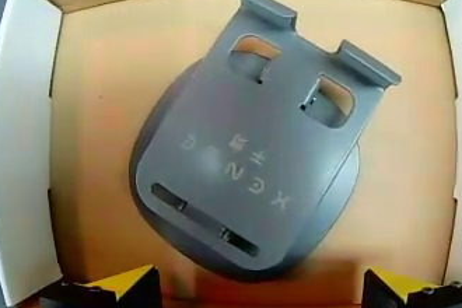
Which side of the image, left or right, is nearer to the box near x=20, y=147?
1) right
2) left
2)
Suppose you trimmed away the right half of the picture. Would most of the box near x=20, y=147 remain?
1) yes
2) no
1)
